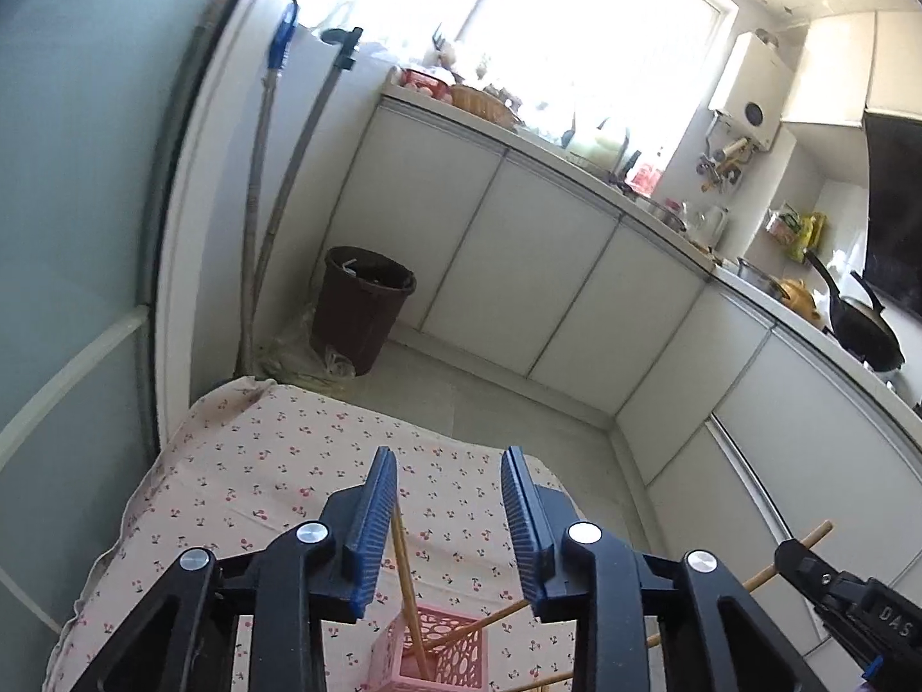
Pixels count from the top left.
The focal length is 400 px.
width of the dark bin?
21.1 centimeters
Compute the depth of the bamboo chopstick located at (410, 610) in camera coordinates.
25.9 centimeters
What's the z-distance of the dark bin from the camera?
93.8 centimeters
